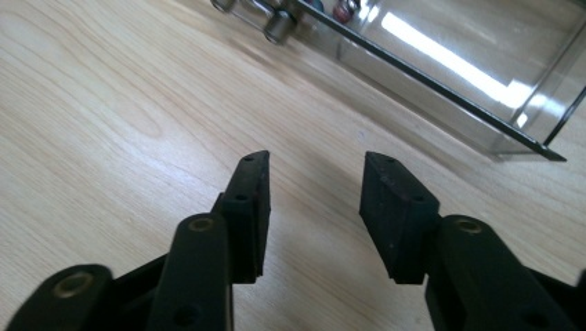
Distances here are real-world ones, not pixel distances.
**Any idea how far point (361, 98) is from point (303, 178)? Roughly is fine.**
4 centimetres

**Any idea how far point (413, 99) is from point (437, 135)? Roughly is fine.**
2 centimetres

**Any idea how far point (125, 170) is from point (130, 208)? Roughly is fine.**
2 centimetres

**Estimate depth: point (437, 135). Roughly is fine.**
12 centimetres

